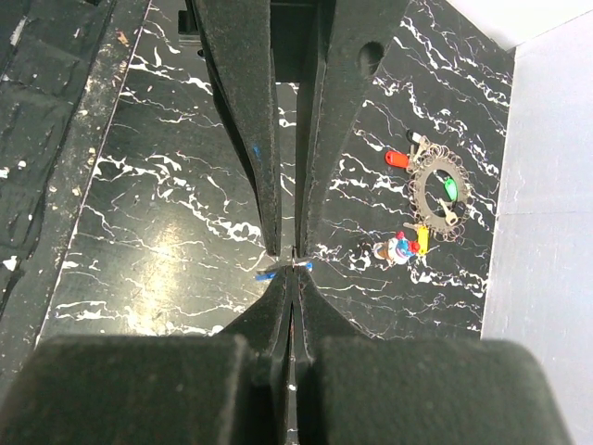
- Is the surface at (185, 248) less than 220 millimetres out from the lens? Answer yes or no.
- No.
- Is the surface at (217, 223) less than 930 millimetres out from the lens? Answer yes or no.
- Yes.
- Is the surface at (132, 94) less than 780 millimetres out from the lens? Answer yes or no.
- Yes.
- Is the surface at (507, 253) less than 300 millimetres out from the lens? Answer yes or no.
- No.
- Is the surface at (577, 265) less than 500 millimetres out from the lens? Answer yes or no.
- No.
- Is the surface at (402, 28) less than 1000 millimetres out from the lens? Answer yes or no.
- Yes.
